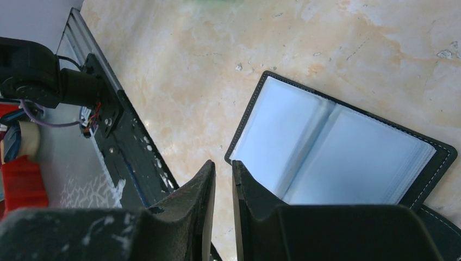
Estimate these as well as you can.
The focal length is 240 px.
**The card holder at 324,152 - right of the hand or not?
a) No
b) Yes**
b

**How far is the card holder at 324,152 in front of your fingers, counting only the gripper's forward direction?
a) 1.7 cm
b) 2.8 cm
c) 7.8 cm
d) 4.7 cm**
b

